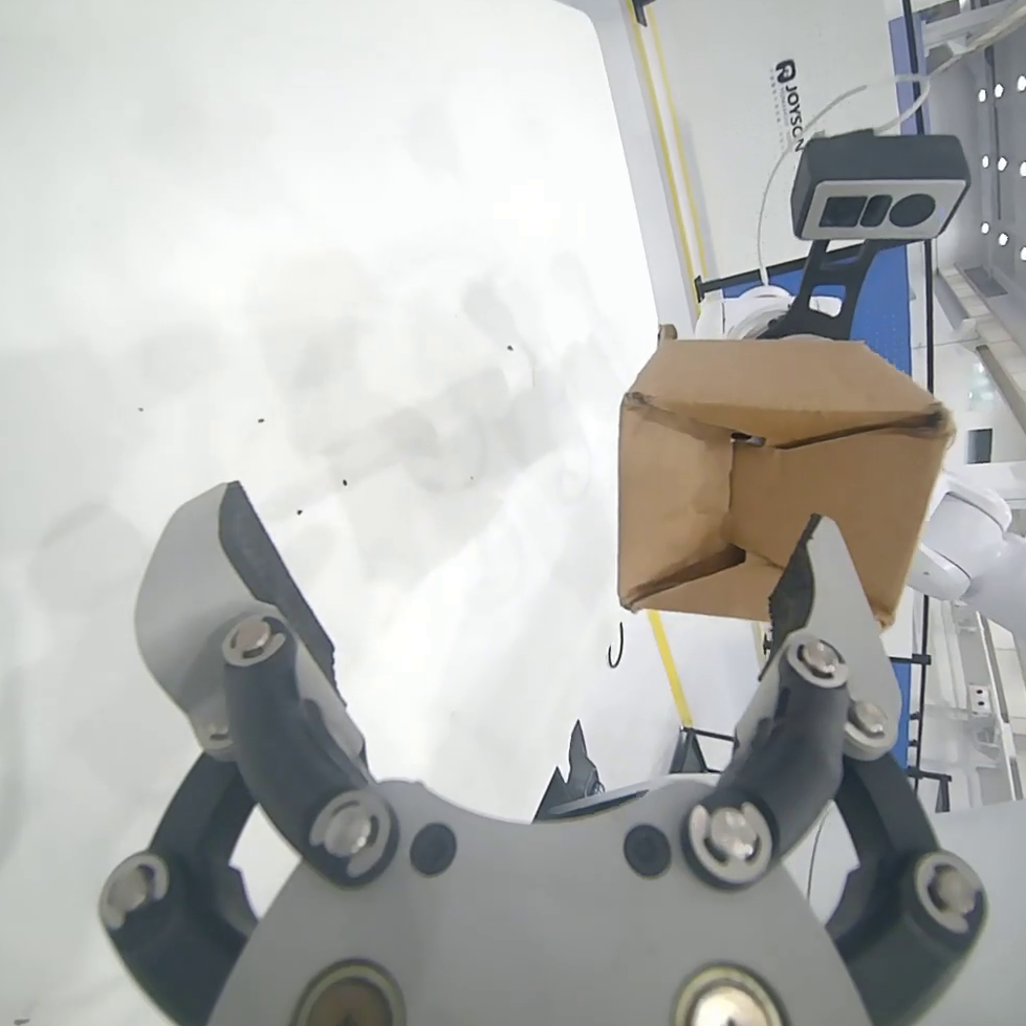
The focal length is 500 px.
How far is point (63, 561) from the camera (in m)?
0.161
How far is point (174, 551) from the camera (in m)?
0.082
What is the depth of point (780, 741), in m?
0.069
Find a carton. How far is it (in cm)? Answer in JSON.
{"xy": [773, 477], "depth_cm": 15.9}
